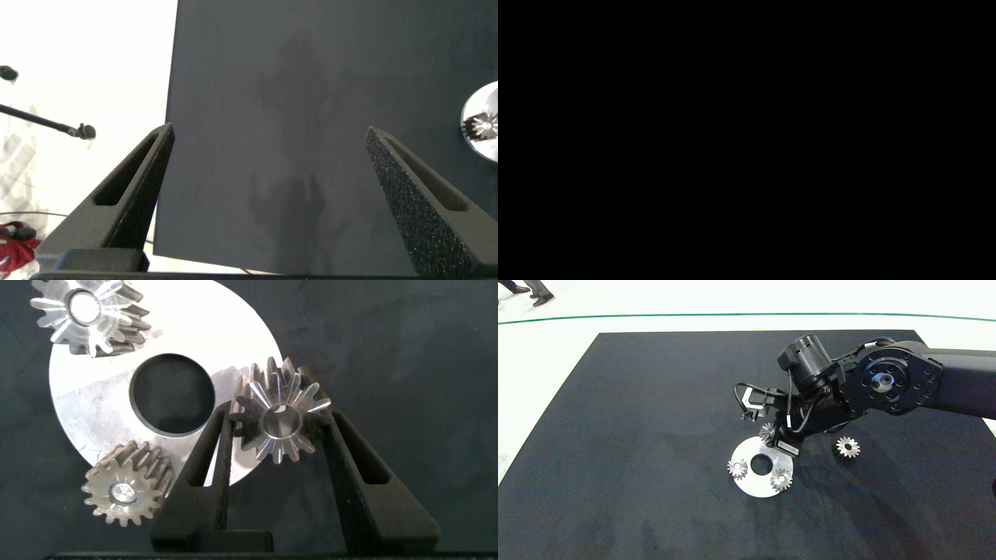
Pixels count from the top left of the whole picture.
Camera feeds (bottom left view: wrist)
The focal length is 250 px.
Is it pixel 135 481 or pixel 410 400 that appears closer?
pixel 135 481

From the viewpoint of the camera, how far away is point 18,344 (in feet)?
0.463

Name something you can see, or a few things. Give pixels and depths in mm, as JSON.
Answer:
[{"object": "smaller gear", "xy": [281, 420], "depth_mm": 108}, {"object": "round silver plate", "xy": [94, 397], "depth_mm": 142}]

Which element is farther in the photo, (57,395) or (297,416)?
(57,395)

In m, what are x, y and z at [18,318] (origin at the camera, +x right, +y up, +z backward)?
(-0.128, 0.056, -0.138)

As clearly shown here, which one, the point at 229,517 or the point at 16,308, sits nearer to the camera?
the point at 16,308

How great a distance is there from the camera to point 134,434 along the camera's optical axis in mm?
150

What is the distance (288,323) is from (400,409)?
95mm

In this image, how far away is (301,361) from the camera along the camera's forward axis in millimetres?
153

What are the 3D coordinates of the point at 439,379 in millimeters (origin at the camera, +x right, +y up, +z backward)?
(122, 27, -163)

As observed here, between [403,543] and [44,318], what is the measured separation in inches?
5.88

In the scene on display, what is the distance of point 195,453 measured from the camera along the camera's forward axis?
3.49 inches

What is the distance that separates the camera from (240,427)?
10.9cm

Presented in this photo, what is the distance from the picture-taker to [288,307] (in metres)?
0.144

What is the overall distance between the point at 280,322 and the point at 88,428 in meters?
0.127

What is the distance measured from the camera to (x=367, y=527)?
67 mm

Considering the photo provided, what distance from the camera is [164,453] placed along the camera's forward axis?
157 mm

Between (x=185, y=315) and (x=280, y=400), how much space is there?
0.235 ft
